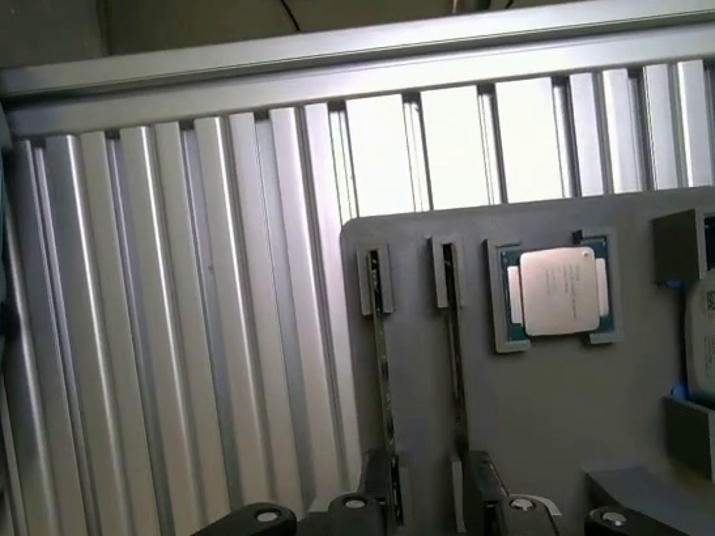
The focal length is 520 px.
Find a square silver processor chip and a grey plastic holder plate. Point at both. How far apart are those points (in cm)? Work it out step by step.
Square silver processor chip: pixel (558, 279), depth ≈ 25.3 cm
Grey plastic holder plate: pixel (561, 407), depth ≈ 26.9 cm
Difference in the image plane ≈ 6.6 cm
Depth difference = 26.9 - 25.3 = 1.6 cm
Distance = sqrt(difference in the image plane^2 + depth difference^2) = sqrt(6.6^2 + 1.6^2) = 6.8 cm
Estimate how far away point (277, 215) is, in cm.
27.7
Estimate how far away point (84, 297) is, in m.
0.277
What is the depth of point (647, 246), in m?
0.266
